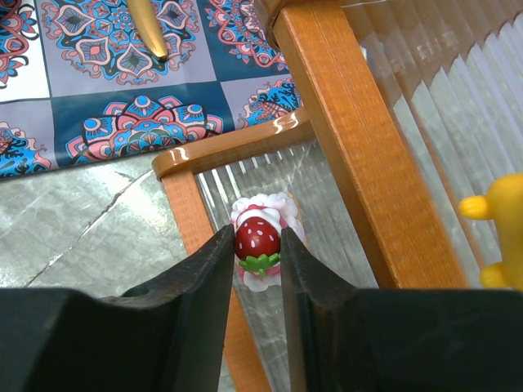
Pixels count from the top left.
- Along the approach vector, what's the offset from the TCP to the strawberry-topped toy seen at x=263, y=206, in inches?
- 0.8 in
- The strawberry-topped toy seen at x=263, y=206, left or right of the fingertips, and how much, in inches?
- 0.1 in to the right
